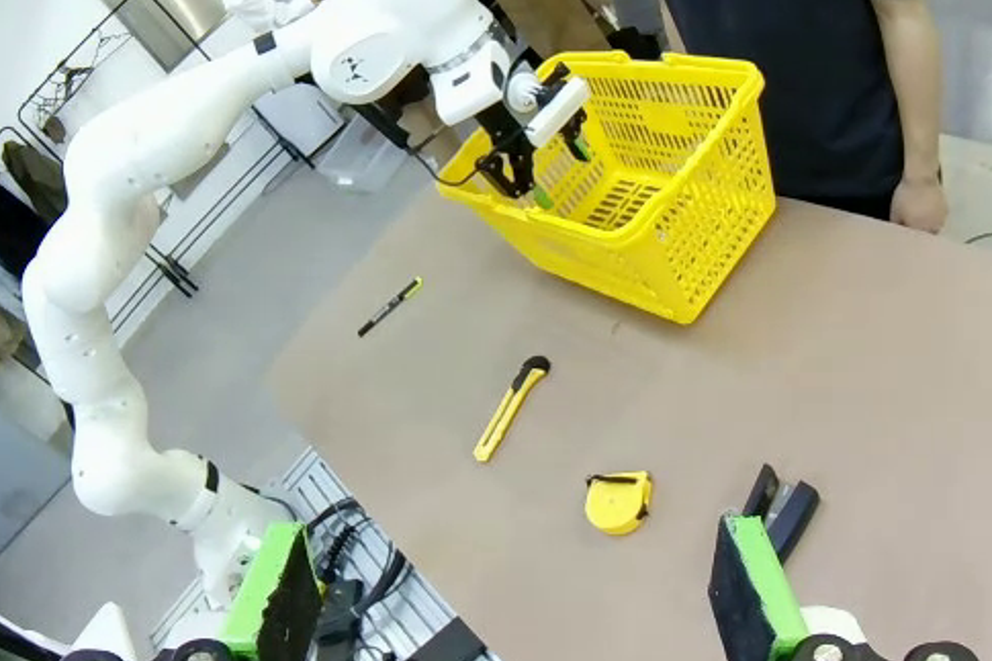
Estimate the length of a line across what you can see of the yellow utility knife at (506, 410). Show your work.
Actual size ~ 14.2 cm
Endpoints: (476, 456), (543, 356)
Size in the image = sqrt((543 - 476)**2 + (456 - 356)**2) = 120 px
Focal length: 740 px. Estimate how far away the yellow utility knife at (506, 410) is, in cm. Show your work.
Depth = focal length * actual size / size in the image = 740 * 14.2 / 120 = 87.6 cm
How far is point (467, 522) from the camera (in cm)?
79.3
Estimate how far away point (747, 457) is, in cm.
65.6
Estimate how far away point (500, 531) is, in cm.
76.0
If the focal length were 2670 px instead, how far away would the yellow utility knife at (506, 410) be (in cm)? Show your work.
Depth = focal length * actual size / size in the image = 2670 * 14.2 / 120 = 315.9 cm
